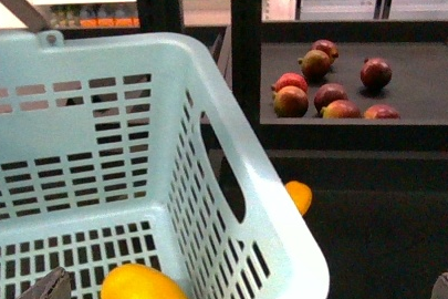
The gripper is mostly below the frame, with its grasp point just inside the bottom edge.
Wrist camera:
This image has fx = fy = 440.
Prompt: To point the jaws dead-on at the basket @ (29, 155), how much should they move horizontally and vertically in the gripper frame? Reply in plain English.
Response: You'd move 7.1 inches left and 4.2 inches down.

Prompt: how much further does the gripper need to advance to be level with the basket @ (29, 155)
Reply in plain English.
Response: About 11.4 inches.

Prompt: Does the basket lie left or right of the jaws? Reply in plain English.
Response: Pretty sure it's left.

